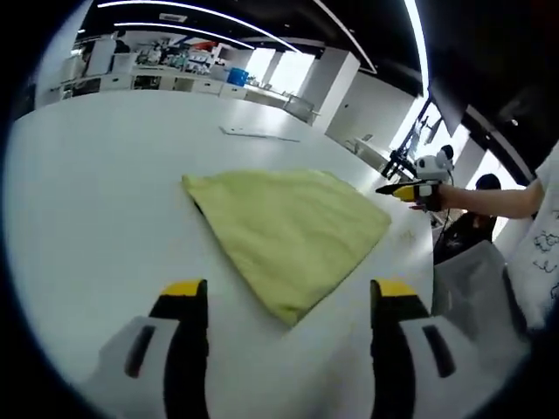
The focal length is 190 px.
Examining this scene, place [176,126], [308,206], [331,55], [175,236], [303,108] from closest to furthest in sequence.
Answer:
[175,236] → [308,206] → [176,126] → [303,108] → [331,55]

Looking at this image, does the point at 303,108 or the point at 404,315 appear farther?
the point at 303,108

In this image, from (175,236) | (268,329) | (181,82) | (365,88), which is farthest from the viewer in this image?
(365,88)

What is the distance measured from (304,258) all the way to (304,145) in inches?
19.57

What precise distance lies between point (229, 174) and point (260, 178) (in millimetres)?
54

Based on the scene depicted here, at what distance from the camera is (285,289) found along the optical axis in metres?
0.158

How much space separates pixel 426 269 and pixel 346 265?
0.849 ft

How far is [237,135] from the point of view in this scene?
0.437 m

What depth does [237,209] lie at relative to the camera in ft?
0.724

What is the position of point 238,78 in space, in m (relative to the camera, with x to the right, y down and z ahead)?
(-0.710, -1.850, 2.164)

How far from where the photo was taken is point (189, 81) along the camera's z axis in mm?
1723

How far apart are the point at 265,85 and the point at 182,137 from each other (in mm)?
5388

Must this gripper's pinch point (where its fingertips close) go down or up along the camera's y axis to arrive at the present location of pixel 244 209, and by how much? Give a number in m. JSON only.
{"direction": "up", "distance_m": 0.045}

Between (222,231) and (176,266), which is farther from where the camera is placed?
(222,231)

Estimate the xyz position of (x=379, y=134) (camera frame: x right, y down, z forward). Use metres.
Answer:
(2.542, -1.926, 4.376)

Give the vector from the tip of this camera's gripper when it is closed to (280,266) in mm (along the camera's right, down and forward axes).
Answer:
(-4, 11, 52)

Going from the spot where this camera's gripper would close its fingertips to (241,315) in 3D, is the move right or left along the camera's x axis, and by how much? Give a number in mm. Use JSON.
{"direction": "left", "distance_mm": 35}

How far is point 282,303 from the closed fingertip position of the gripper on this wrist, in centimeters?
4.2

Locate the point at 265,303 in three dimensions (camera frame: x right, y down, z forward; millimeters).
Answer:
(-19, 83, 139)

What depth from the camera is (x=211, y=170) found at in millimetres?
270

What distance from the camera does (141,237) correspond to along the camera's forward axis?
0.437 feet

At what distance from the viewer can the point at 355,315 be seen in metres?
0.165

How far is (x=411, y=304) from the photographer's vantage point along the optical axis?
0.261 feet

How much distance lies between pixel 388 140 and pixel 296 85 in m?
3.245

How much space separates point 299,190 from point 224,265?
202mm

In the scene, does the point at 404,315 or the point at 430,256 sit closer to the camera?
the point at 404,315

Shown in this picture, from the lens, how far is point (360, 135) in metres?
4.707
